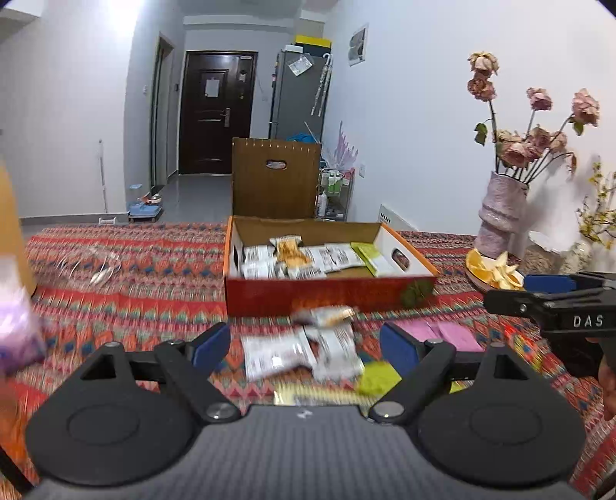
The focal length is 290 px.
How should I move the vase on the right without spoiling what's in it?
Hold the vase firmly by its body and keep it upright so the flowers don't get knocked or fall out.
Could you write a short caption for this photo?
A black gripper reaches over a patterned tablecloth towards packaged items in and around an open box.
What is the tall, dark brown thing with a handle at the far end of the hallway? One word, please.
Door
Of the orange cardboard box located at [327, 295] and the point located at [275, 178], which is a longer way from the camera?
point located at [275, 178]
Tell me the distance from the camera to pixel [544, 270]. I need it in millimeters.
528
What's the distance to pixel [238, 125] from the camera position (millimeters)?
4220
